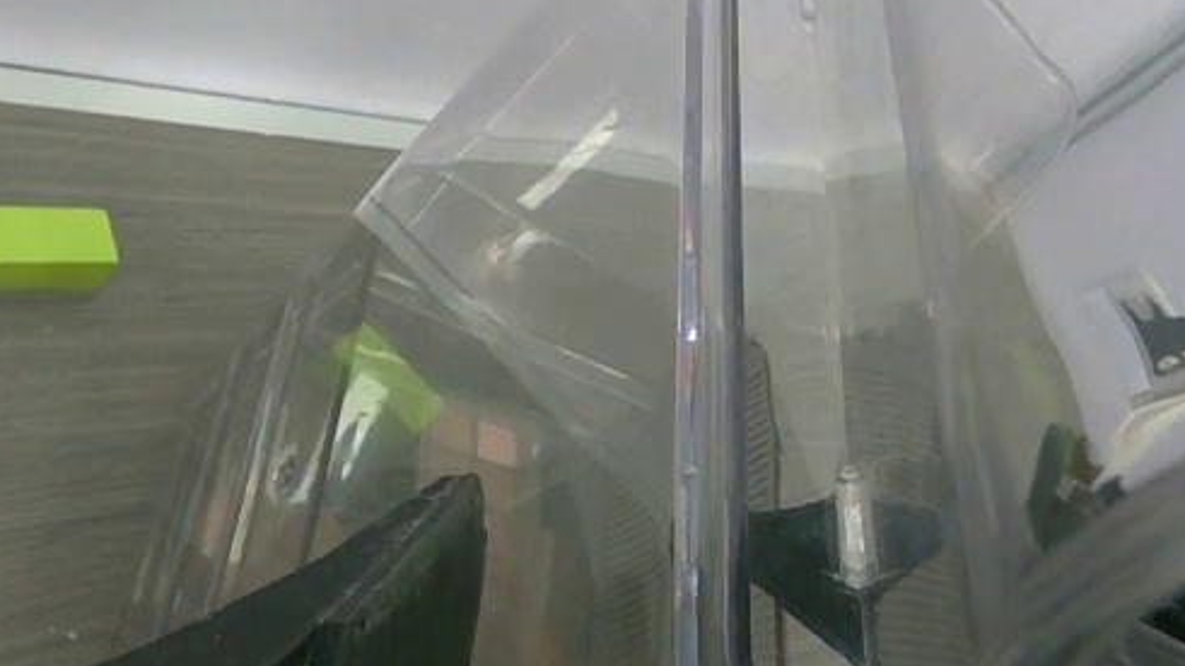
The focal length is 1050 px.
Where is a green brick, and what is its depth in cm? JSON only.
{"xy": [25, 249], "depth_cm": 38.9}
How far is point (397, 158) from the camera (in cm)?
56.6
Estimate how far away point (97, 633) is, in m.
0.371
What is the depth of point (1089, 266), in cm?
96.6
